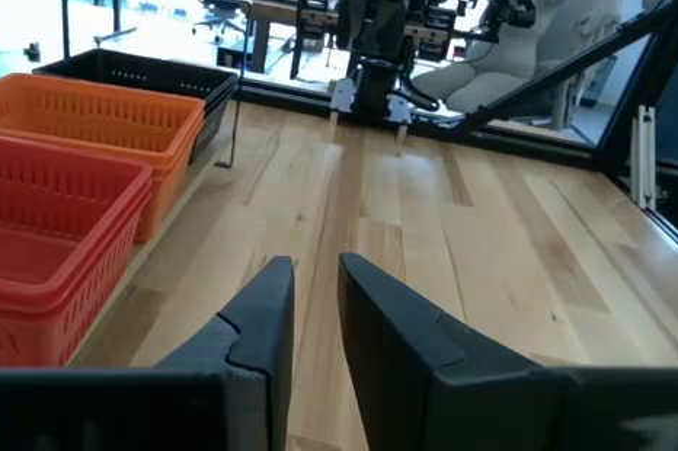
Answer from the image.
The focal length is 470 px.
distance gripper fingertips→the orange basket @ column 138, row 124?
293 millimetres
Could you tell me how far to the left or right the black basket @ column 102, row 66 is from the fingers?
182 millimetres left
The gripper needs to line up with the red basket @ column 15, row 210; what side-to-side move does that take?
168 millimetres left
